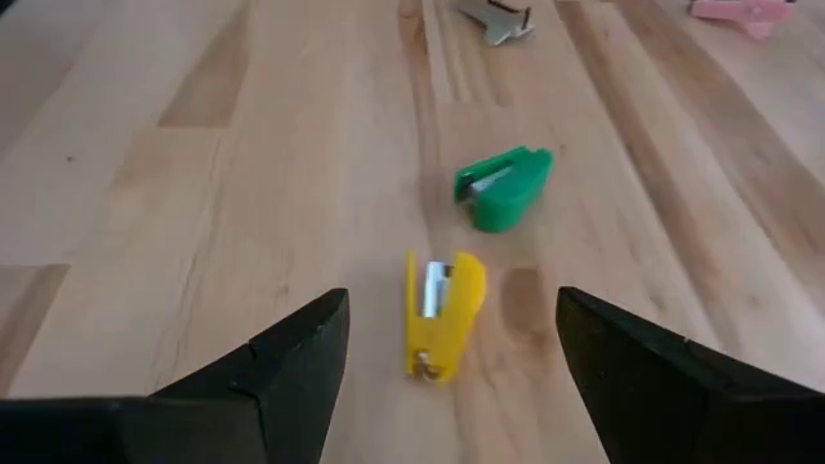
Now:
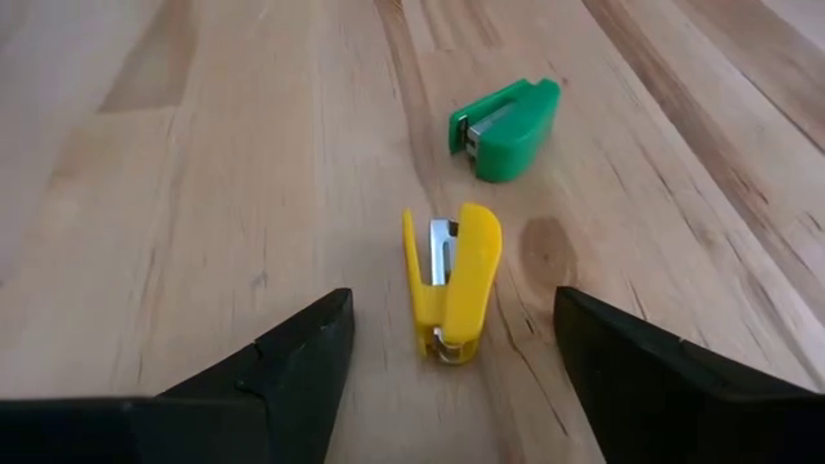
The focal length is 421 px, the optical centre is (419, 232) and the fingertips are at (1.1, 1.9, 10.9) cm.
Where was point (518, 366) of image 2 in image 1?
[486, 391]
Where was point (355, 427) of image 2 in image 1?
[348, 428]
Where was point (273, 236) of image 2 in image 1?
[297, 256]
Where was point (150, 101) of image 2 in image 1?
[202, 120]
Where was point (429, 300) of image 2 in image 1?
[420, 329]
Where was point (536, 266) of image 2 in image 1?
[513, 310]
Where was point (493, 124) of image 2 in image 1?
[493, 182]
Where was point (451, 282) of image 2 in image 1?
[440, 316]
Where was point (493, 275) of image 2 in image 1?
[475, 313]
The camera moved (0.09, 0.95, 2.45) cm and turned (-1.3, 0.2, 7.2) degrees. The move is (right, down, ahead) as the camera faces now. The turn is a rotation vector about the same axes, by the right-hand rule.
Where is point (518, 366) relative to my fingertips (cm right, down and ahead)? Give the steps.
Same point in image 1: (486, 391)
Lens distortion: small
With the camera's turn undone = (486, 391) rotated by (1.3, -0.2, -7.2) degrees = (503, 371)
Parallax in x = 503 - 518 = -15 px
Pixels from centre = 503 - 419 = 84 px
Depth = (focal length * move right - pixels from centre * move ahead) / parallax = (421 * 0.09 - 84 * 2.45) / (-15) = (37.89 - 205.8) / (-15) = -167.91 / (-15) = 11.2 cm
Right of the camera = (x - centre x) * depth / focal length = (518 - 419) * 11.2 / 421 = 2.6 cm
Down from the camera = (y - centre y) * depth / focal length = (366 - 232) * 11.2 / 421 = 3.6 cm
From the fingertips = (right, down, depth) - fingertips = (2.6, 3.6, 11.2) - (1.1, 1.9, 10.9) = (1.5, 1.7, 0.3) cm
Between the fingers? maybe
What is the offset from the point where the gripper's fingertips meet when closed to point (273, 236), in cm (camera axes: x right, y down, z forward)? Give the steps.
Same point in image 1: (297, 256)
Lens distortion: small
With the camera's turn undone = (297, 256) rotated by (1.3, -0.2, -7.2) degrees = (299, 262)
Parallax in x = 299 - 273 = 26 px
Pixels from centre = 299 - 419 = -120 px
Depth = (focal length * move right - pixels from centre * move ahead) / parallax = (421 * 0.09 - (-120) * 2.45) / 26 = (37.89 - (-294)) / 26 = 331.89 / 26 = 12.8 cm
Right of the camera = (x - centre x) * depth / focal length = (273 - 419) * 12.8 / 421 = -4.4 cm
Down from the camera = (y - centre y) * depth / focal length = (236 - 232) * 12.8 / 421 = 0.1 cm
From the fingertips = (right, down, depth) - fingertips = (-4.4, 0.1, 12.8) - (1.1, 1.9, 10.9) = (-5.5, -1.8, 1.9) cm
Between the fingers? no
